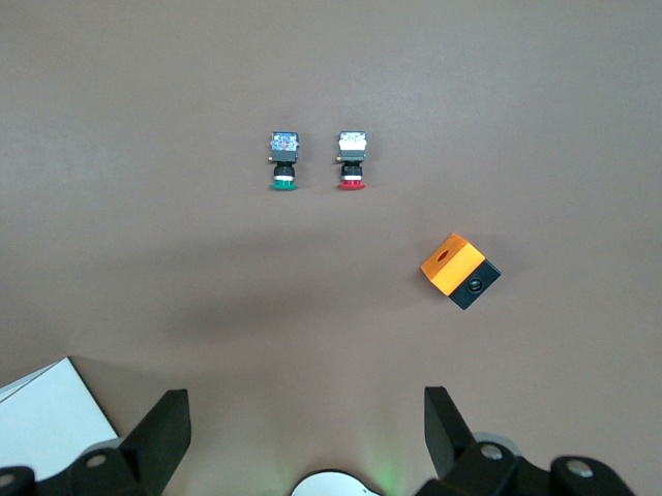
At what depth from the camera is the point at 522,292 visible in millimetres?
611

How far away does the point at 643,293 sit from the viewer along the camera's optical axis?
607mm

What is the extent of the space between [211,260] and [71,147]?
0.258 m

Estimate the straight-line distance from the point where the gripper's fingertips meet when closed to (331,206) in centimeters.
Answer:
44.2

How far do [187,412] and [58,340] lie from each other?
63.2 cm

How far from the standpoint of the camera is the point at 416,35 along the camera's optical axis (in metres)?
0.534

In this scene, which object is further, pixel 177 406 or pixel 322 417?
pixel 322 417

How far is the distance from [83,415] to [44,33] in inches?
22.22

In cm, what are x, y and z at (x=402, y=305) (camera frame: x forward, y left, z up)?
(62.0, -10.7, -8.6)

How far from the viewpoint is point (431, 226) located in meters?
0.591

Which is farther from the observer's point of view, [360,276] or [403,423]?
[403,423]

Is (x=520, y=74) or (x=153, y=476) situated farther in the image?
(x=520, y=74)

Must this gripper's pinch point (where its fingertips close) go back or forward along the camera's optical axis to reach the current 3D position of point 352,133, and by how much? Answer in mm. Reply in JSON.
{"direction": "forward", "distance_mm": 377}

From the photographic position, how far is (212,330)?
0.635m

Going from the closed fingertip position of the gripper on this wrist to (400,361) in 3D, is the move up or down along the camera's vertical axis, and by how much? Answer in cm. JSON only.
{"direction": "down", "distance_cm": 11.9}

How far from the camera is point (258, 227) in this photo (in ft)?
1.960

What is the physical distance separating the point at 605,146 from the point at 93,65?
28.61 inches

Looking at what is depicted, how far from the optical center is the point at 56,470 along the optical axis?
547mm

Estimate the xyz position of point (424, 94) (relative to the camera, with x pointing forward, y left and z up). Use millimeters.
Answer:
(551, -126, 214)

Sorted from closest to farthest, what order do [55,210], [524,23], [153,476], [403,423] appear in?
[153,476] → [524,23] → [55,210] → [403,423]

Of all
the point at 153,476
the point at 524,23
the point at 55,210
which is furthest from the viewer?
the point at 55,210

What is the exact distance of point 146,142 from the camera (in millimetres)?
573

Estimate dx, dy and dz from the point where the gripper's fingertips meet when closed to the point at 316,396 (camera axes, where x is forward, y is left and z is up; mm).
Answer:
(494, 18, -182)

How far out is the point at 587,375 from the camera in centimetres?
63.9

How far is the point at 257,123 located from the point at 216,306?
0.933 feet

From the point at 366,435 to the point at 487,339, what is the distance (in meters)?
0.258

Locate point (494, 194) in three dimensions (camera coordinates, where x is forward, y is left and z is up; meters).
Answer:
(0.579, -0.234, 0.080)
